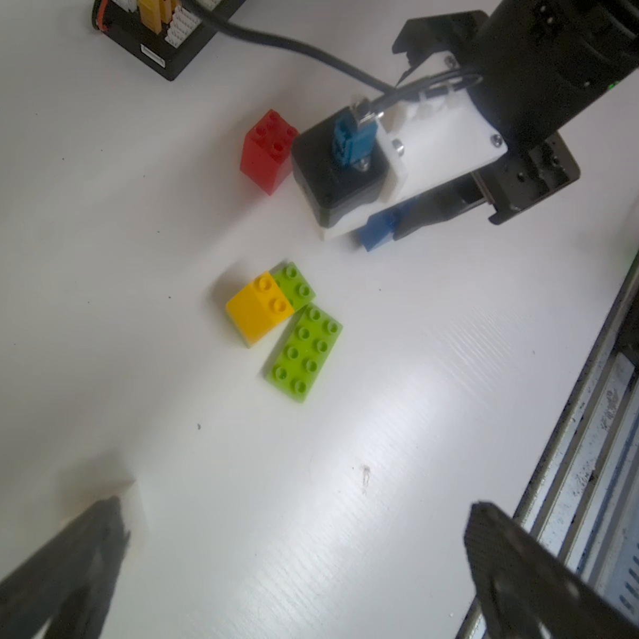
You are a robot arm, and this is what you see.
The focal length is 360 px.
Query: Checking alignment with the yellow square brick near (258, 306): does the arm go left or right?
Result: left
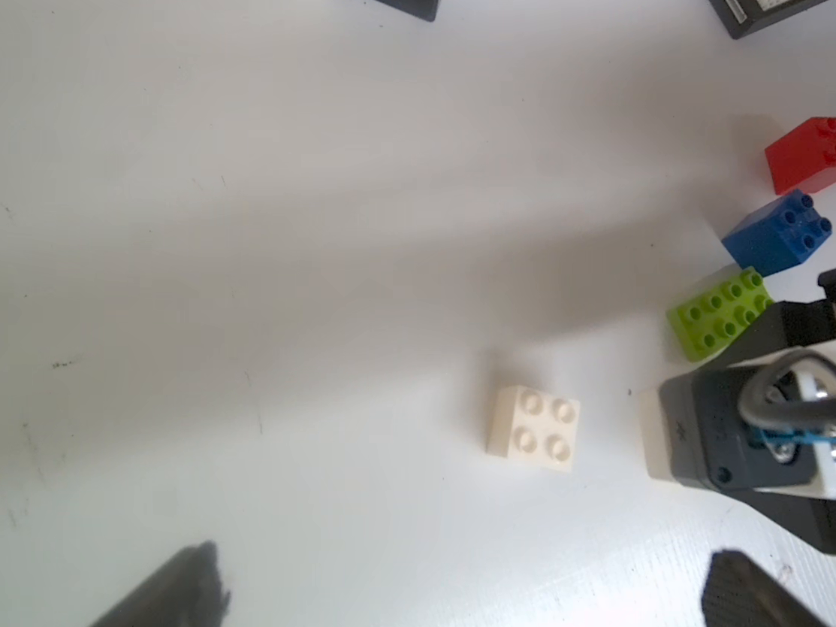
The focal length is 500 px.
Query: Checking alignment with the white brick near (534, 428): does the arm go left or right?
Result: right
